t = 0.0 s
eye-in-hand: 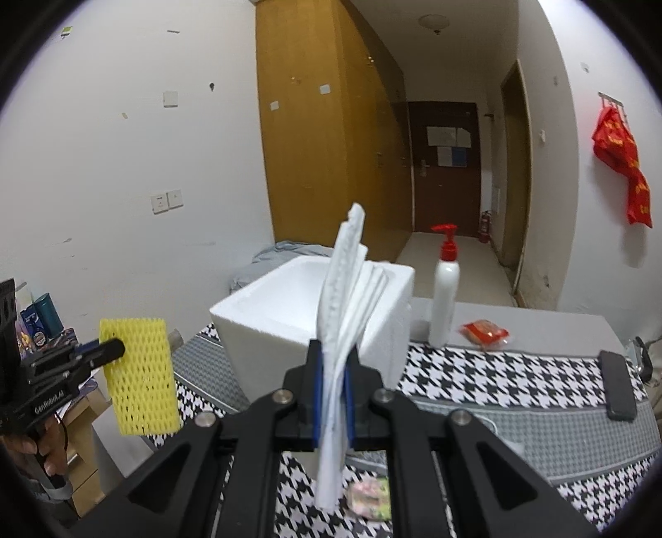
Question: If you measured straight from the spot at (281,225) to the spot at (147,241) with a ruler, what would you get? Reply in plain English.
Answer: The direct distance between the spot at (281,225) and the spot at (147,241) works out to 94 cm.

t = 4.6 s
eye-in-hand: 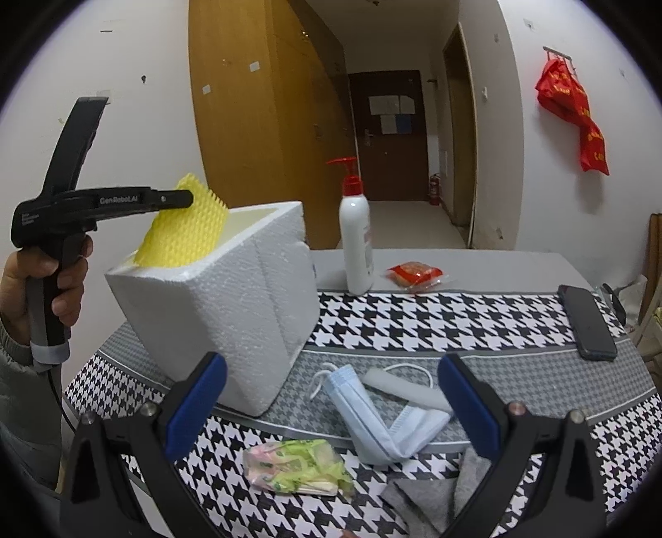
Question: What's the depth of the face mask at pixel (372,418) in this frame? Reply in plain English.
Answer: In camera coordinates, the face mask at pixel (372,418) has a depth of 16 cm.

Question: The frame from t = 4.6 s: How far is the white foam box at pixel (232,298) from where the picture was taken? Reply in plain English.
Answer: Seen from the camera, the white foam box at pixel (232,298) lies at a depth of 17 cm.

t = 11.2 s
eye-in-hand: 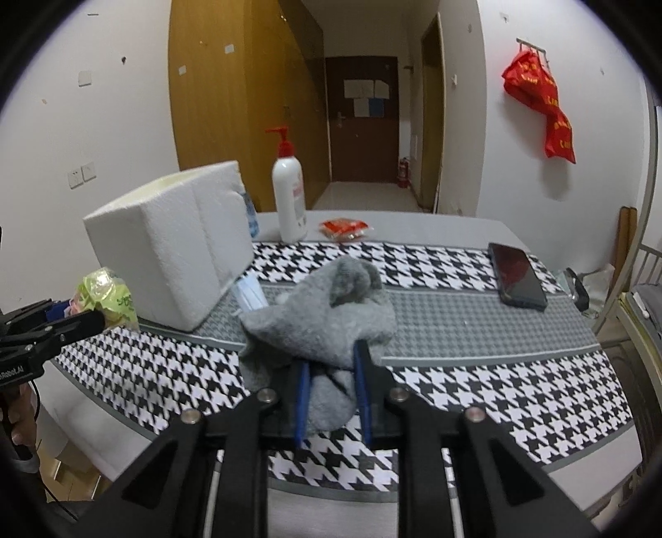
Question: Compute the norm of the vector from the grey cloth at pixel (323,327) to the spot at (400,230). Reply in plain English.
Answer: Measured point to point, the grey cloth at pixel (323,327) and the spot at (400,230) are 40 cm apart.

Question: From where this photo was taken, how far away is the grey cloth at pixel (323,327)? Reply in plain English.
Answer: Along the camera's viewing axis, the grey cloth at pixel (323,327) is 10 cm out.

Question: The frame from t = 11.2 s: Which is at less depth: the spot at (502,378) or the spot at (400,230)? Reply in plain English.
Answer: For the spot at (502,378) versus the spot at (400,230), closer to the camera is the spot at (502,378).

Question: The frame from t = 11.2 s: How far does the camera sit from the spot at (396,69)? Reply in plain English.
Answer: The scene depth at the spot at (396,69) is 258 cm.

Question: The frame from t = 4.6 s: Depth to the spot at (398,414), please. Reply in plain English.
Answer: The spot at (398,414) appears at a camera distance of 21 cm.

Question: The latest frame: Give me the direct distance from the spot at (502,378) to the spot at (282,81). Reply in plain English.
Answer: Taking depth into account, the spot at (502,378) and the spot at (282,81) are 220 cm apart.

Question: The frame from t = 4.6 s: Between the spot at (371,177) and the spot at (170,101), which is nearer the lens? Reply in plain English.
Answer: Comparing the spot at (170,101) and the spot at (371,177), the smaller distance from the camera belongs to the spot at (170,101).

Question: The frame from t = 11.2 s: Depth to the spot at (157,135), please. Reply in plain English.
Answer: The spot at (157,135) appears at a camera distance of 110 cm.

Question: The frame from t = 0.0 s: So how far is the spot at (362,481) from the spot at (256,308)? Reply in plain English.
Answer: The distance from the spot at (362,481) to the spot at (256,308) is 23 cm.

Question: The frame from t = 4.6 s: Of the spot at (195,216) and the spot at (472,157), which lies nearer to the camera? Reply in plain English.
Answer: Of the spot at (472,157) and the spot at (195,216), the one nearer the lens is the spot at (195,216).

